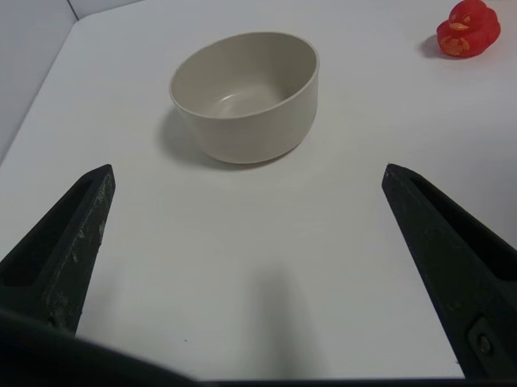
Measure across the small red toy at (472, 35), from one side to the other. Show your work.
Actual size ≈ 4.1 cm
Opposite edges: (450, 13), (486, 48)
Size in pixels = √((486 - 450)² + (48 - 13)²) = 50 px
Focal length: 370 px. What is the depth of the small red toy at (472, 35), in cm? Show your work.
Depth = focal length × actual size / size in pixels = 370 × 4.1 / 50 = 30.3 cm
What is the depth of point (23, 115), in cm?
41.8
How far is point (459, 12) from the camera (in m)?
0.292
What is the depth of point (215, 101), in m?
0.330
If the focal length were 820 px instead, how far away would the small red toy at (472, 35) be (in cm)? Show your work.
Depth = focal length × actual size / size in pixels = 820 × 4.1 / 50 = 67.2 cm
